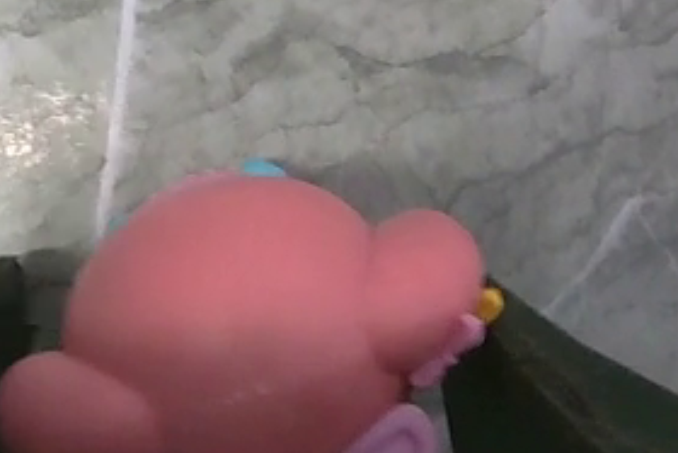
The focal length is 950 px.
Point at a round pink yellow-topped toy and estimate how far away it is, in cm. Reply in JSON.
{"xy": [253, 330], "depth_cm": 10.9}
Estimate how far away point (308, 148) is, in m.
0.152
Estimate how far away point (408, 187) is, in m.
0.152
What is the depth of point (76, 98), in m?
0.152
